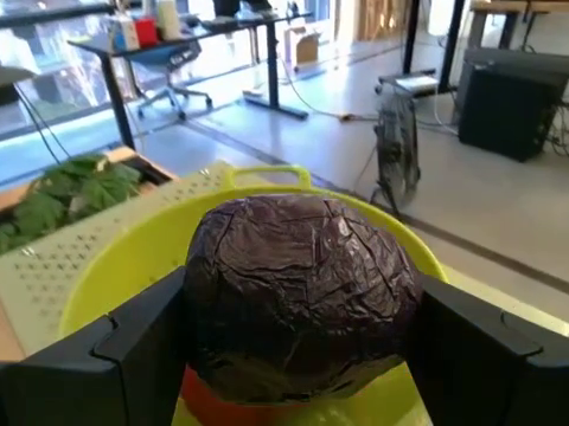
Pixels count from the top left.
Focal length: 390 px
| distance from camera to the dark purple fruit @ (302, 295) | 0.08 m |
| distance from camera to pixel (312, 150) | 2.73 m |
| distance from camera to pixel (525, 256) | 1.76 m |
